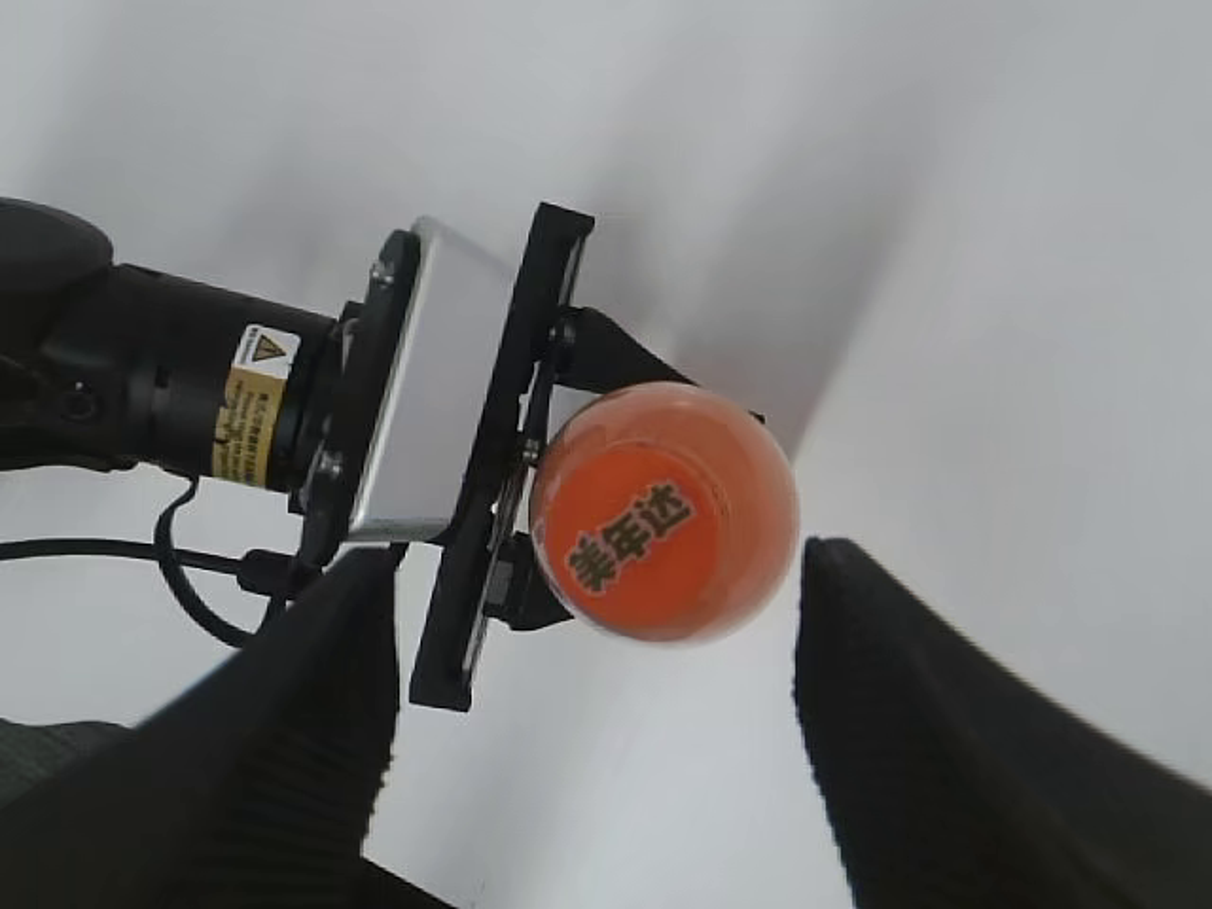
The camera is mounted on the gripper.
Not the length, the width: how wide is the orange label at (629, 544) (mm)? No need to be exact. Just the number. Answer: 30
